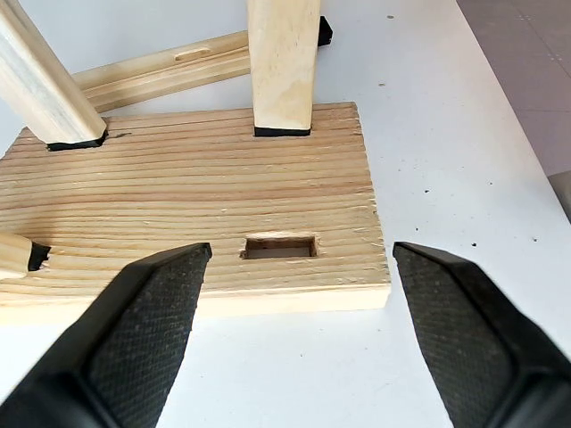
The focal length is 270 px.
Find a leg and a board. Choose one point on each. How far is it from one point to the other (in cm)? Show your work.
Leg: at (282, 26), depth ≈ 14.0 cm
Board: at (173, 180), depth ≈ 16.5 cm
Offset across the image ≈ 10.1 cm
Depth offset = 16.5 − 14.0 = 2.5 cm
Distance = √(offset across the image² + depth offset²) = √(10.1² + 2.5²) = 10.4 cm
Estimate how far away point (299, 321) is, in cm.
14.0
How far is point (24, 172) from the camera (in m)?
0.174
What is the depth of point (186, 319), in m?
0.081
